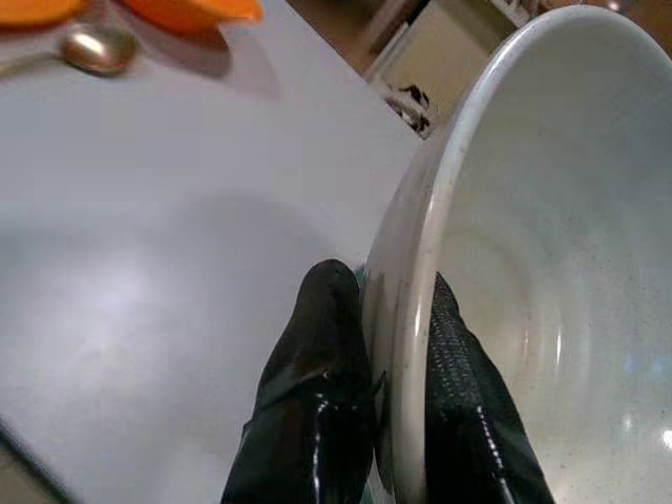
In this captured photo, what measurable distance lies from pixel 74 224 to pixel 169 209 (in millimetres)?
56

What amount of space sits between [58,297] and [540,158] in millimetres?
204

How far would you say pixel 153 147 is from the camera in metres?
0.286

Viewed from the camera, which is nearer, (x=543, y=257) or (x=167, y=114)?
(x=543, y=257)

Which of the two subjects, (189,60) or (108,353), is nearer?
(108,353)

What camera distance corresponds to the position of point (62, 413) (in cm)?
16.5

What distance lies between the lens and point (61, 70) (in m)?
0.275

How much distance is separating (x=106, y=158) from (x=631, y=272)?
27.3 cm

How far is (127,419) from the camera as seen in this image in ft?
0.581

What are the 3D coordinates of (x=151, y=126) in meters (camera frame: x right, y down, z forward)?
(-0.130, -0.085, 0.298)

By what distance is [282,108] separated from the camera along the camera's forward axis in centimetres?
44.0

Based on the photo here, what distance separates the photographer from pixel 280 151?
1.267ft

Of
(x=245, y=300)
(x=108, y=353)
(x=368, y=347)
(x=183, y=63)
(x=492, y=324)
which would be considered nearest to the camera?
(x=368, y=347)

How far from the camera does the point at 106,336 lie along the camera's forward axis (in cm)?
19.2

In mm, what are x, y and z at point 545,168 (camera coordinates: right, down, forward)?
(68, -26, 138)

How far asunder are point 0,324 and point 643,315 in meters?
0.247

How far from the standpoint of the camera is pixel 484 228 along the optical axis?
0.464 ft

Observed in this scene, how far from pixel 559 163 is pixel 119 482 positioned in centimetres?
19.6

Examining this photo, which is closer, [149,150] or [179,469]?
[179,469]

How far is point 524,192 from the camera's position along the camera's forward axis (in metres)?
0.141

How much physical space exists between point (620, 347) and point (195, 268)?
207 millimetres

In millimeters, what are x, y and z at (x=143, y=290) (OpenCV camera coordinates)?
(-99, 22, 217)

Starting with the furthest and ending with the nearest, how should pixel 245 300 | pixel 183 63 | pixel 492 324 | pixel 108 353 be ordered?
1. pixel 183 63
2. pixel 245 300
3. pixel 108 353
4. pixel 492 324
